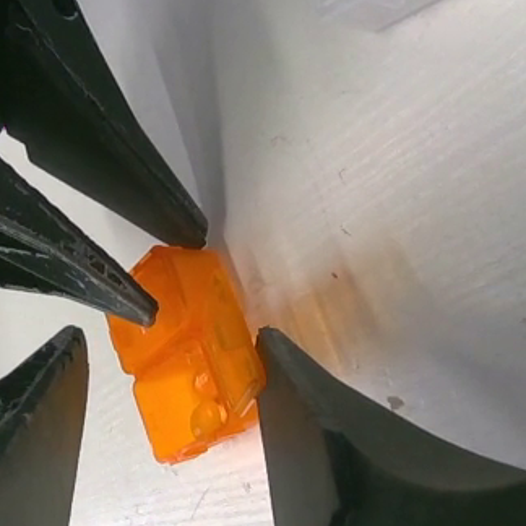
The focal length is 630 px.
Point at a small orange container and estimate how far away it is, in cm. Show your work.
Pixel: (195, 364)
Edges: (150, 252), (219, 440)
Apparent size = √((219 - 150)² + (440 - 252)²) = 200 px
Real size ≈ 5.8 cm
Depth = focal length · real size / apparent size = 630 · 5.8 / 200 = 18.3 cm
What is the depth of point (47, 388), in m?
0.102
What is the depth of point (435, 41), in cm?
14.3
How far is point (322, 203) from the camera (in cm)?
16.9
